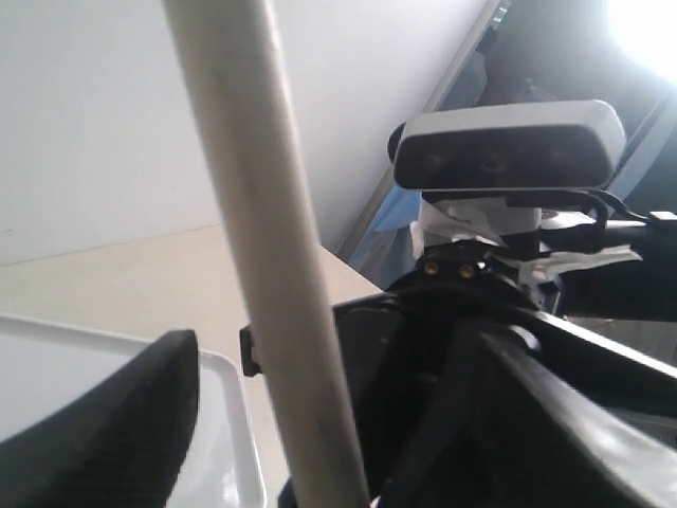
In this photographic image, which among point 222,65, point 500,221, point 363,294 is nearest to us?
point 222,65

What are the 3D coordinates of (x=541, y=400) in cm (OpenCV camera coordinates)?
(3.4, 2.8, 8.8)

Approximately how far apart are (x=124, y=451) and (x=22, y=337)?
460 mm

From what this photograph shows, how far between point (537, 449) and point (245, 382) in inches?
20.10

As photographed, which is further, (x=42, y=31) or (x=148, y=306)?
(x=148, y=306)

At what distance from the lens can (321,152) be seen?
104.1 cm

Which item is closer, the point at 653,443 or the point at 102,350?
the point at 653,443

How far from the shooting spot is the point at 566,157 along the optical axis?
158 millimetres

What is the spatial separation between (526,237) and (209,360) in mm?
430

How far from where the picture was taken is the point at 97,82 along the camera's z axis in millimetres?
502

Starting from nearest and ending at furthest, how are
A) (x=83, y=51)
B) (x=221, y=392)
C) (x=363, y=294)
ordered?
(x=83, y=51), (x=221, y=392), (x=363, y=294)

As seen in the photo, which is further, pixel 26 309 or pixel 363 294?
pixel 363 294

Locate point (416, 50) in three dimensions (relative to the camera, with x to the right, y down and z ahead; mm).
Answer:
(173, -393, 1142)

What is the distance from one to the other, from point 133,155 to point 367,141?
2.311 ft

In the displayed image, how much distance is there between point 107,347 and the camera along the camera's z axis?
497 mm

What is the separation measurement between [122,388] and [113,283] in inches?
21.84

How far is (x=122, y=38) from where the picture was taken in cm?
49.8

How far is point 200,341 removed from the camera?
581mm

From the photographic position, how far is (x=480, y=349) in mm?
112

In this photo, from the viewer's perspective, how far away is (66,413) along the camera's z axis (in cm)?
8.0

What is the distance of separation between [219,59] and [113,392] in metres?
0.057

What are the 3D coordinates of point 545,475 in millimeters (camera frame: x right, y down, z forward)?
(33, 39, 84)

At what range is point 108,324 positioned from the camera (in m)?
0.534
